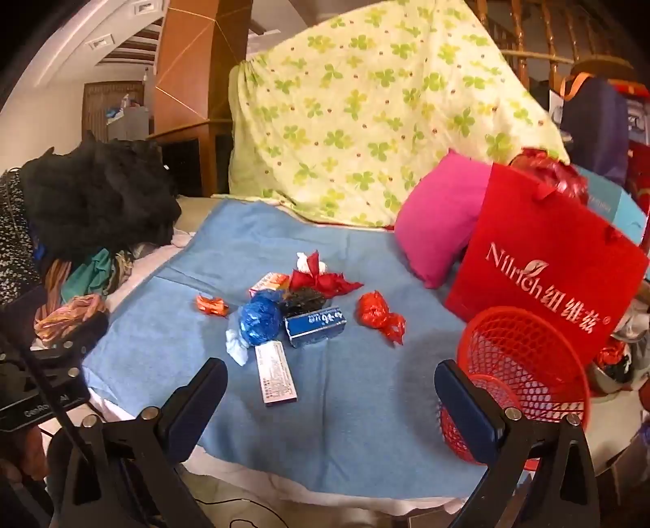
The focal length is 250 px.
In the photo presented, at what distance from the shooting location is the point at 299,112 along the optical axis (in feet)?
3.112

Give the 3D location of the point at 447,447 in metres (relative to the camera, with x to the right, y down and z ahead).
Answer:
(0.166, 0.228, 0.269)

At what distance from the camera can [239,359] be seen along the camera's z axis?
0.362 m

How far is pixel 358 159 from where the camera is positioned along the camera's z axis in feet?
3.320

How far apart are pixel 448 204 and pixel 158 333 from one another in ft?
2.321

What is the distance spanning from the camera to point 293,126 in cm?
97.8

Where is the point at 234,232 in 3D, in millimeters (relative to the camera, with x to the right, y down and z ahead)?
(-318, -178, 780)

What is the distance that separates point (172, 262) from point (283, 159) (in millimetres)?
657

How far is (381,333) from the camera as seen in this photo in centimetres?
44.5

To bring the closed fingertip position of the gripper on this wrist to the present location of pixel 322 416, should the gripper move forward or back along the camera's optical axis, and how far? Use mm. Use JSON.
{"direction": "forward", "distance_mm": 175}

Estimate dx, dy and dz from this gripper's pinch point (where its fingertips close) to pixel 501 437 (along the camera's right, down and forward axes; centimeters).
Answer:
(5.4, 1.2, -7.5)

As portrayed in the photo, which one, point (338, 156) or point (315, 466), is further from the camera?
point (338, 156)

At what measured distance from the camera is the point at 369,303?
0.451 metres

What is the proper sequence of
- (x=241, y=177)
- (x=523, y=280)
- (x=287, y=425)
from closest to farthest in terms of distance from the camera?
(x=287, y=425), (x=523, y=280), (x=241, y=177)

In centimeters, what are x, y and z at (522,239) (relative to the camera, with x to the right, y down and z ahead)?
(30.5, -7.3, 30.3)

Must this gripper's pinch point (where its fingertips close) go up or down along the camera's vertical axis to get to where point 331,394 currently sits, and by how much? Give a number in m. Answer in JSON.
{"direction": "down", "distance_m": 0.120}

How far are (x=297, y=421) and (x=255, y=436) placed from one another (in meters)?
0.060

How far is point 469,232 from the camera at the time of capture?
505 millimetres

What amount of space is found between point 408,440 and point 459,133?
87.4 centimetres

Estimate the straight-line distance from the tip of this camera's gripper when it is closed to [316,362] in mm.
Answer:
268

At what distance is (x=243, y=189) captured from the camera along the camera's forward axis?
117.7 centimetres

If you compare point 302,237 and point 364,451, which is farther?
point 302,237

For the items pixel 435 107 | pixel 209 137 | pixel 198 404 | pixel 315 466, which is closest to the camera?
pixel 198 404

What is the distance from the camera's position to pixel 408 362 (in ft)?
1.286

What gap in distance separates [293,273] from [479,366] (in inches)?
15.71

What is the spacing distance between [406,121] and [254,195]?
814 millimetres
